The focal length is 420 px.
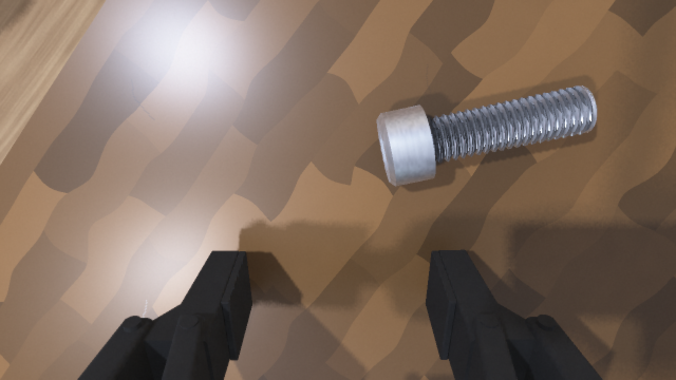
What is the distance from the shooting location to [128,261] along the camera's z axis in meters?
0.16

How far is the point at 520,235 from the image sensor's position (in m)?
0.16

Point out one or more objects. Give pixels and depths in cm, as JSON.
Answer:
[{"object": "bolt", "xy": [479, 130], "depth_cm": 13.1}]

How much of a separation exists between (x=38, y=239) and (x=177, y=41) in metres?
0.09

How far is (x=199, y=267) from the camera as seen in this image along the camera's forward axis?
161 mm

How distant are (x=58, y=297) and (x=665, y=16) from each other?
0.801 ft

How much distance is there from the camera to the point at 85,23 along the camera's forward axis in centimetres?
15.2

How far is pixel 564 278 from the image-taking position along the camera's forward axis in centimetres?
15.7

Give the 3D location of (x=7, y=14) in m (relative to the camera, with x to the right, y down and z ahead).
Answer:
(-0.120, -0.064, 0.153)

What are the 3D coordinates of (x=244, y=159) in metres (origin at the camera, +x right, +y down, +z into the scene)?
(-0.034, -0.011, 0.155)

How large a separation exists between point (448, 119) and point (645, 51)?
7.6 centimetres

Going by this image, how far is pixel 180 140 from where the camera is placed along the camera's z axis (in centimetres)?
15.5

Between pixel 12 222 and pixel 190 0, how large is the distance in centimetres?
10.8

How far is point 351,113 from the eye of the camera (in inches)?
5.97

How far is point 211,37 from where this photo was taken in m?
0.15
